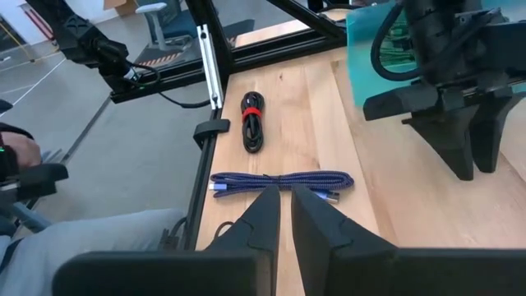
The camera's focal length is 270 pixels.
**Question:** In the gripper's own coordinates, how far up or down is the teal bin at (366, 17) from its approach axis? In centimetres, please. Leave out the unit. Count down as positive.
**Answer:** -10.7

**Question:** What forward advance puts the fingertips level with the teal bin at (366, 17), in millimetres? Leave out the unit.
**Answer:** 399

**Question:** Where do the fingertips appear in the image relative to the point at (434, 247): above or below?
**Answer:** above

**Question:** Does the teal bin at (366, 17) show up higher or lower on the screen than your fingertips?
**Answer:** higher

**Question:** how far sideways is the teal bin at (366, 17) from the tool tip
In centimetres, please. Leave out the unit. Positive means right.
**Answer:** 16.5

